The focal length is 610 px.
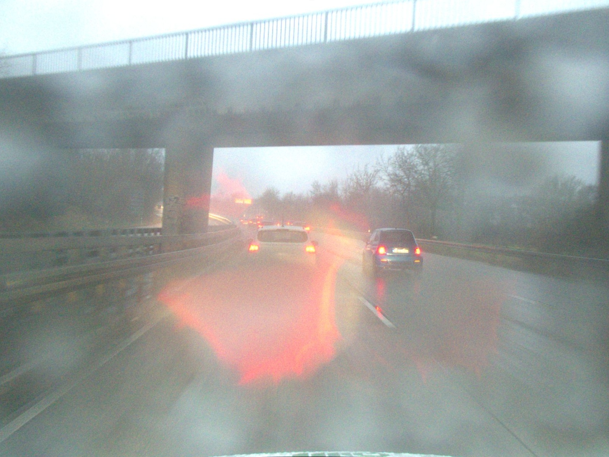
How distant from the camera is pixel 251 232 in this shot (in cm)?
1366

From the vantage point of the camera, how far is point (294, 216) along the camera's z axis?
45.0 ft

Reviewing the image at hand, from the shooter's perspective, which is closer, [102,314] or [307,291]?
[102,314]

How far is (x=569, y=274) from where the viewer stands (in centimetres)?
2220

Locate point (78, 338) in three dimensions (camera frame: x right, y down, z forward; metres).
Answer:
(-2.76, 1.28, 7.56)

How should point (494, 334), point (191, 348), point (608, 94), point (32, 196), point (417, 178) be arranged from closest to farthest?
point (191, 348) → point (494, 334) → point (608, 94) → point (417, 178) → point (32, 196)

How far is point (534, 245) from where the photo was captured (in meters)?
28.0

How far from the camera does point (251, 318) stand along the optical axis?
13473mm

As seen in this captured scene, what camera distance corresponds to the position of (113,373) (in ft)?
20.5

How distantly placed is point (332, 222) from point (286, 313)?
2.18 meters

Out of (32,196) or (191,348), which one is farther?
(32,196)

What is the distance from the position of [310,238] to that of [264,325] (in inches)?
82.7

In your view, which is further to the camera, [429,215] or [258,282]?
[429,215]

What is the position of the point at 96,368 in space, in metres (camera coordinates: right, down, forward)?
(-2.22, 1.42, 6.58)

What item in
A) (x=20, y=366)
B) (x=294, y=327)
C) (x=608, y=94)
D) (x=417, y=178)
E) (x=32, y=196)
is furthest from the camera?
(x=32, y=196)

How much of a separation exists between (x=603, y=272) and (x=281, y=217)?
13.4 metres

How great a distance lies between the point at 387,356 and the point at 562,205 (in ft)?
74.5

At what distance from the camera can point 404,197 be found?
19.2 m

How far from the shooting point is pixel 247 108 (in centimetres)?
1993

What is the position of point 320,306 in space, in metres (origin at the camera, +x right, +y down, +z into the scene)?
(0.35, 1.65, 13.59)

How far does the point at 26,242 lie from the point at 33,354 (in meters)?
1.94

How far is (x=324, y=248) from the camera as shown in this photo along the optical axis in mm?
13712

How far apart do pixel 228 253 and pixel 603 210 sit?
14494 millimetres
